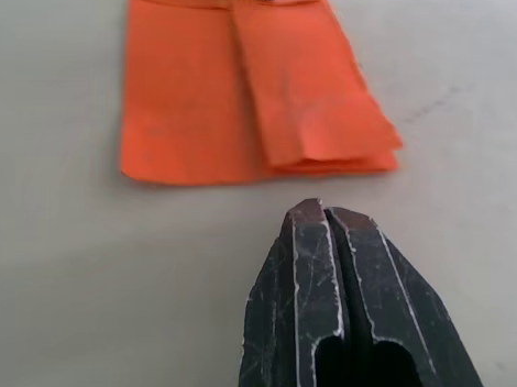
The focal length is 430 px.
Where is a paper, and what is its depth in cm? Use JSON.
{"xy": [241, 102], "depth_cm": 12.7}
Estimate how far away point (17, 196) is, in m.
0.105
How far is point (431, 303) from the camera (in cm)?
6.6
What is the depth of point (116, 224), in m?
0.101
